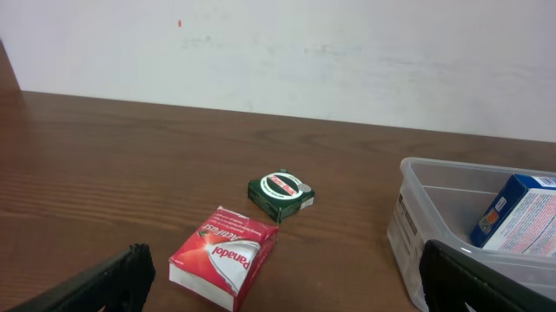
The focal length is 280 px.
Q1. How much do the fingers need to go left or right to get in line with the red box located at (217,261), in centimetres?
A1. 5.4cm to the left

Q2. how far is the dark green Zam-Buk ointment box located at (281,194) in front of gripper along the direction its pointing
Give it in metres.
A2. 0.221m

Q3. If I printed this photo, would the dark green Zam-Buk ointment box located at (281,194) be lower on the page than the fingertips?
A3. no

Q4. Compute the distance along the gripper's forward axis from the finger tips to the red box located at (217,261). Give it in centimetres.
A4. 11.0cm

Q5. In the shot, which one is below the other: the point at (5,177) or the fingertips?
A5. the fingertips

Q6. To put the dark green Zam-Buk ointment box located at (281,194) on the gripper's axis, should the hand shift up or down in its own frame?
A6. down

